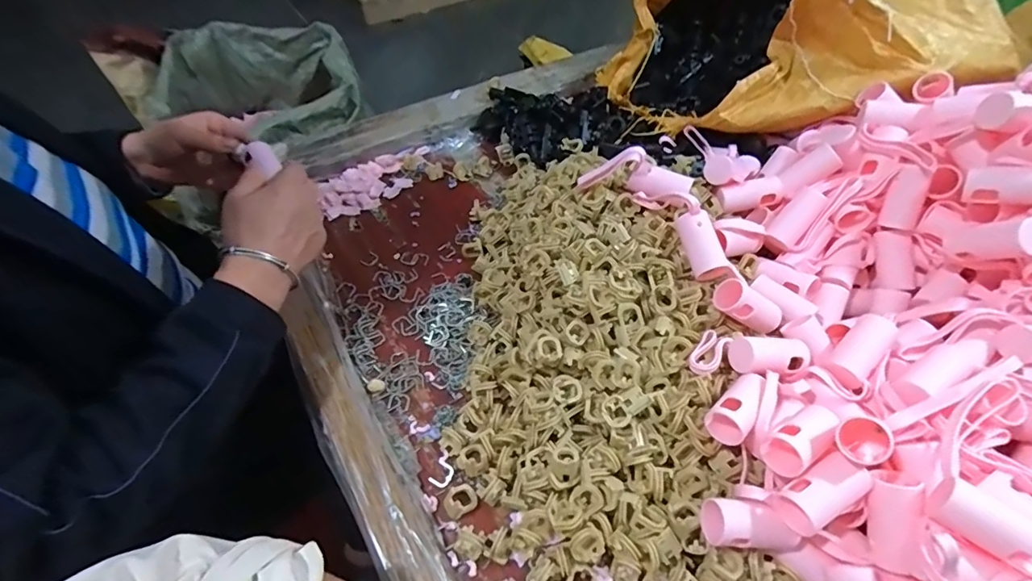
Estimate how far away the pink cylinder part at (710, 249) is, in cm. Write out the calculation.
Endpoints: (684, 213), (718, 277)
Physical span ≈ 7.0 cm
Span in the image = √((718 - 684)² + (277 - 213)²) = 72 px
Focal length ≈ 490 px
Distance from the camera = focal length × physical span / span in the image = 490 × 7.0 / 72 = 47.6 cm
